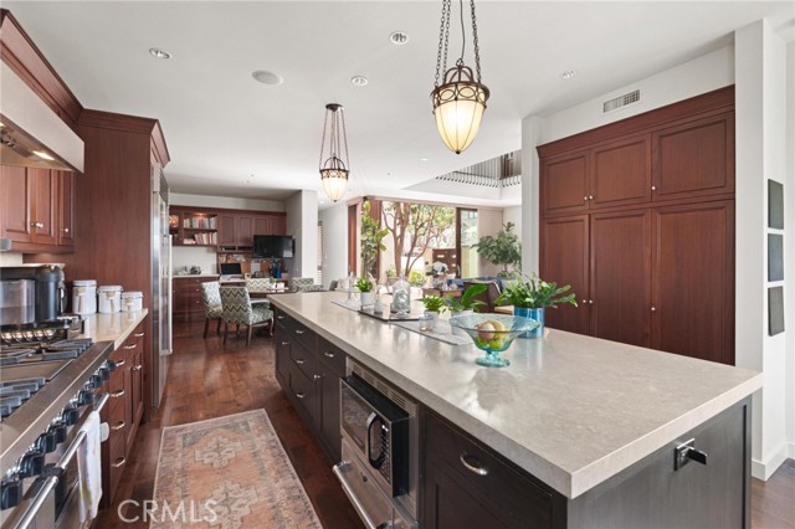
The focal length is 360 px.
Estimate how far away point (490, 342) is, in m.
1.31
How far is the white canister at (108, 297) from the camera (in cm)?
278.1
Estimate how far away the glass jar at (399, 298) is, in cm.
247.7
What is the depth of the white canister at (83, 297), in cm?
268.4
